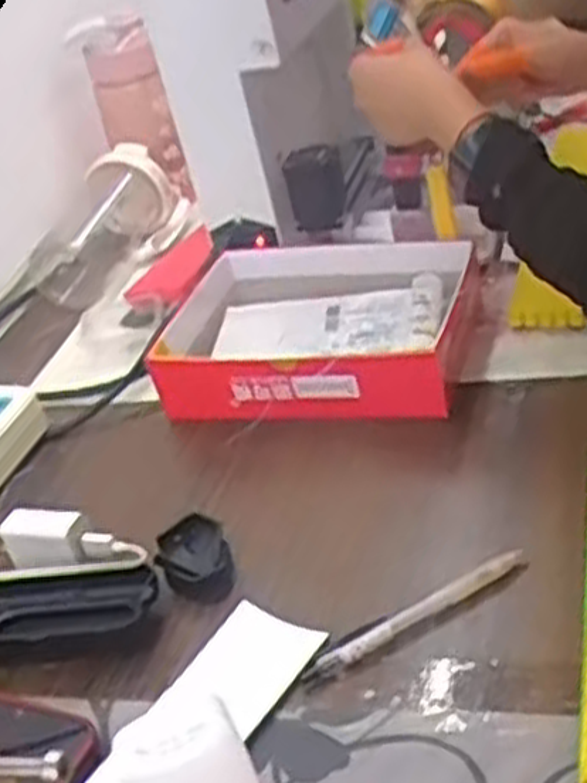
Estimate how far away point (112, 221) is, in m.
0.966
